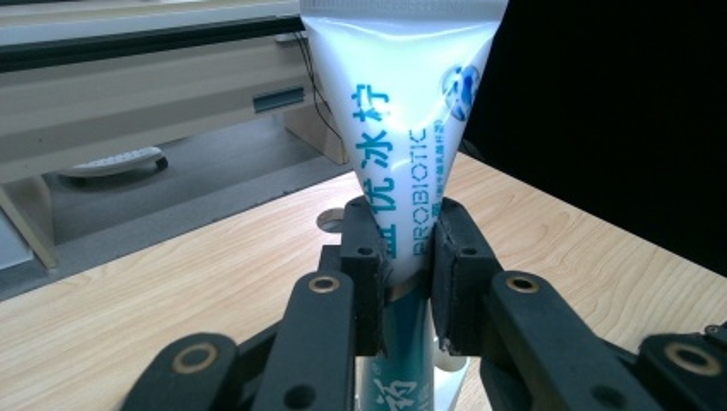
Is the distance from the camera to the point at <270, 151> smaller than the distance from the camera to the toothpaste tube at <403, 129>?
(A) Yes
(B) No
(B) No

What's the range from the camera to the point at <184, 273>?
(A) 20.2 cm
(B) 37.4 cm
(B) 37.4 cm

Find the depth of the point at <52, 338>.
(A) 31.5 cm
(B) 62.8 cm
(A) 31.5 cm

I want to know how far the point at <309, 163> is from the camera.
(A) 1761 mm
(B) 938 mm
(A) 1761 mm

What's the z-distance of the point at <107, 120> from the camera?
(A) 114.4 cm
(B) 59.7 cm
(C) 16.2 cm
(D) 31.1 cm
(A) 114.4 cm

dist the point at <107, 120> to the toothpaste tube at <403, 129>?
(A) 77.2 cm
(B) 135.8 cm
(B) 135.8 cm

